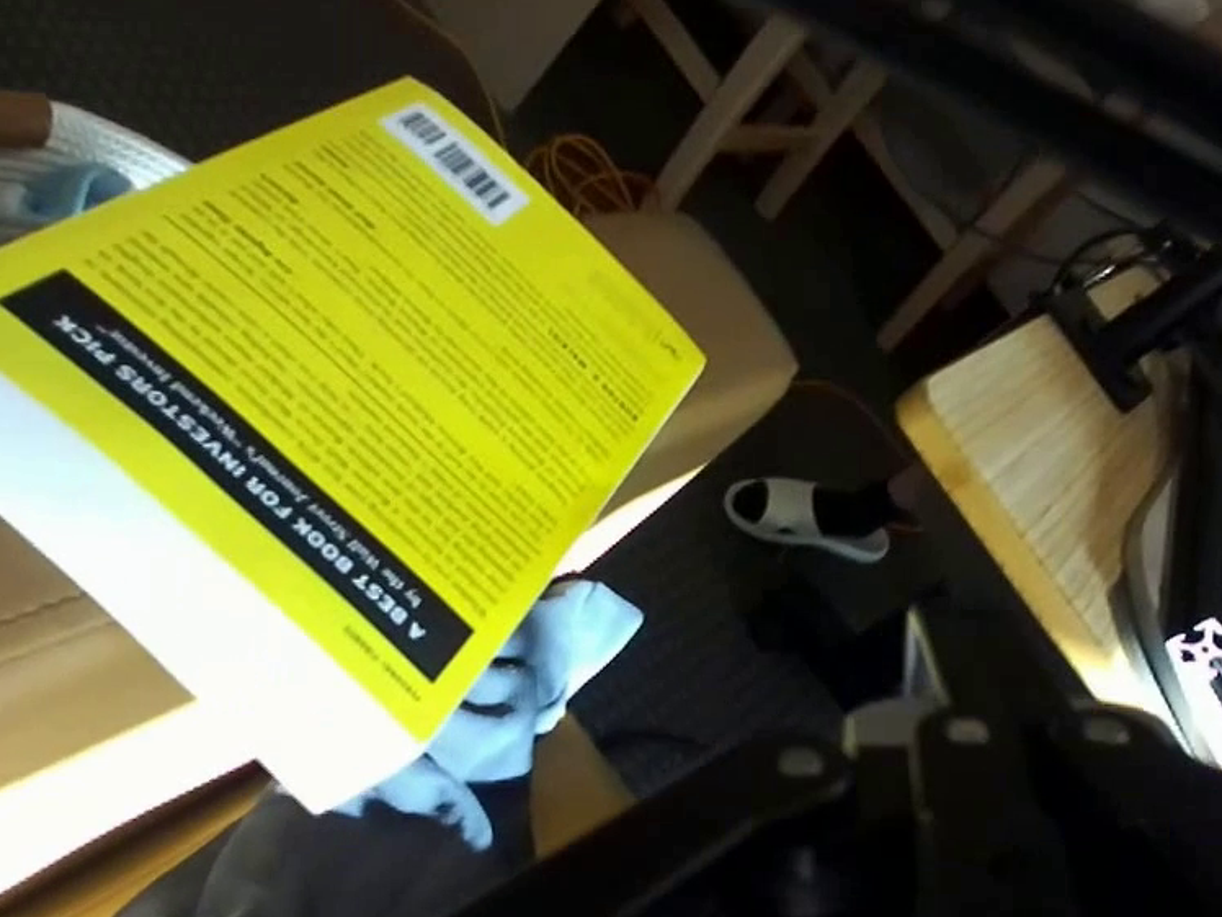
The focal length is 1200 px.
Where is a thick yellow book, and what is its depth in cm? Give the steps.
Pixel: (343, 406)
Opposite edges: (107, 203), (535, 597)
Span in the image = sqrt((535 - 107)^2 + (597 - 203)^2) = 582 px
Real span ≈ 13.7 cm
Depth = focal length * real span / span in the image = 1200 * 13.7 / 582 = 28.2 cm
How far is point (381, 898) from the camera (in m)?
0.508
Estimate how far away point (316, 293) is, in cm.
31.0
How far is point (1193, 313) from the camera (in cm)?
76.6
